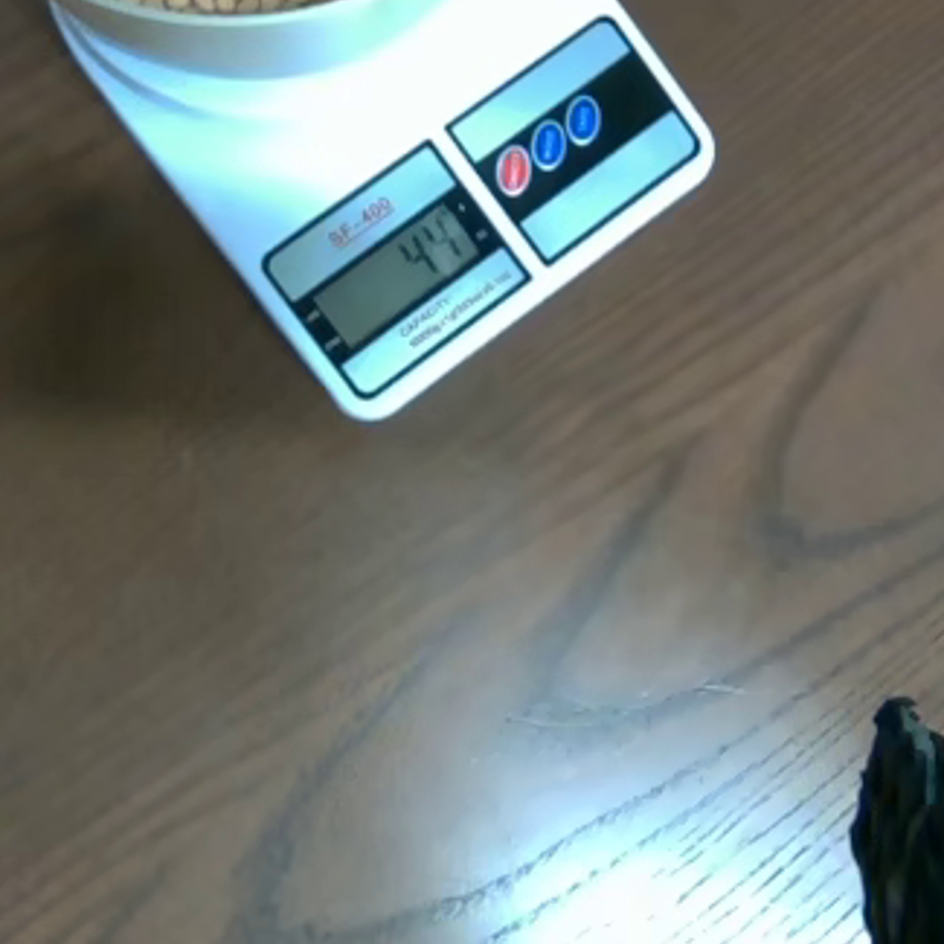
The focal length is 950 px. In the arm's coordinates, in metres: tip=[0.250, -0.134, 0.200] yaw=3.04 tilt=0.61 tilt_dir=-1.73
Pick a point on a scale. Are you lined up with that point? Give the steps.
Scale: pixel (408, 184)
Spot straight below the gripper: (395, 651)
Gap right in the image ≈ 0.002 m
Gap up in the image ≈ 0.145 m
Image right, in the arm's axes = (cos(yaw), sin(yaw)) = (cos(3.04), sin(3.04)) = (-0.995, 0.101)
Image up, in the arm's axes = (-sin(yaw), cos(yaw)) = (-0.101, -0.995)
Move = gap right · image right + gap up · image up = 0.002 · (-0.995, 0.101) + 0.145 · (-0.101, -0.995) = (-0.017, -0.144) m
Target = tip + move = (0.250, -0.134) + (-0.017, -0.144) = (0.233, -0.278) m
Length of the move = √((-0.017)² + (-0.144)²) = 0.145 m
Lined up (within 0.02 m)? 0.145 ≥ 0.02, so no
